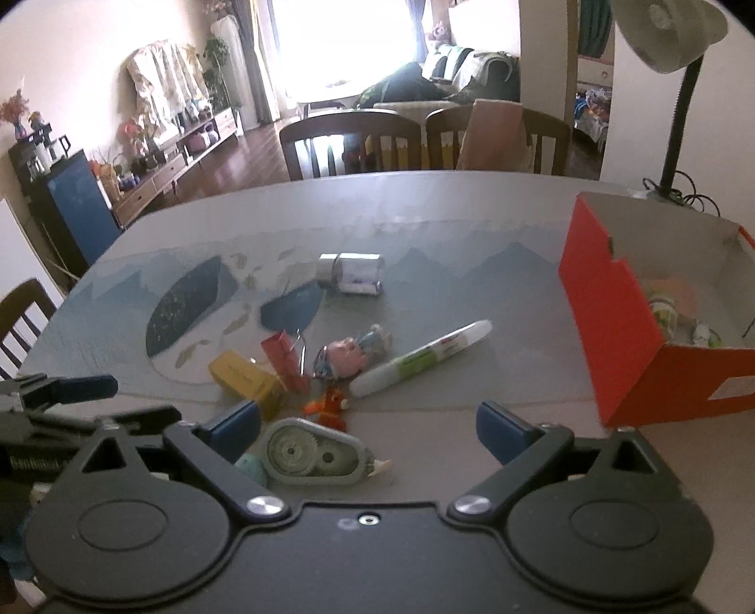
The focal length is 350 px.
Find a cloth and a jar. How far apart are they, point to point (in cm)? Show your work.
Cloth: at (166, 69), depth ≈ 235.4 cm
Jar: at (355, 274), depth ≈ 35.1 cm
Difference in the image plane ≈ 316.5 cm
Depth difference = 235.4 − 35.1 = 200.3 cm
Straight-line distance = √(difference in the image plane² + depth difference²) = √(316.5² + 200.3²) = 374.6 cm
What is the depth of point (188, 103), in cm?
284.3
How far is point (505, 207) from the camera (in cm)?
46.1
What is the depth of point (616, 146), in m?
0.765
